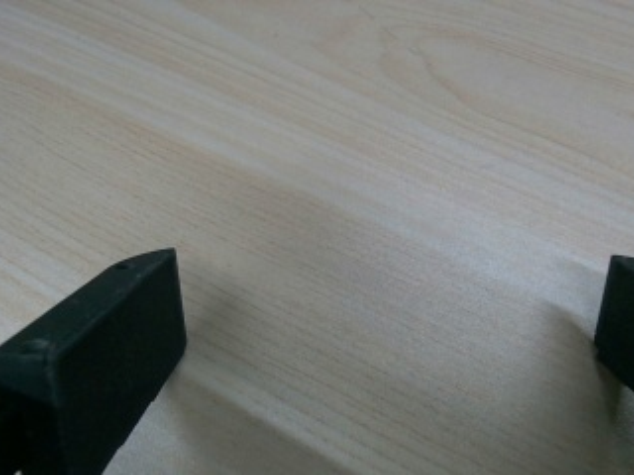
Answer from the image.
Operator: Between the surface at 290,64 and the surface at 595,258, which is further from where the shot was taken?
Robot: the surface at 290,64
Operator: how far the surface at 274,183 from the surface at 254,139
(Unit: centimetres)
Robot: approx. 1.6 centimeters
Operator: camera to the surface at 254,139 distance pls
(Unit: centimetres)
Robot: approx. 12.7 centimeters
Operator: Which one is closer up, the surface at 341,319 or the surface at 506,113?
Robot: the surface at 341,319
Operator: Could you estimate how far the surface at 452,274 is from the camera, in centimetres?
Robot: approx. 10.5 centimeters
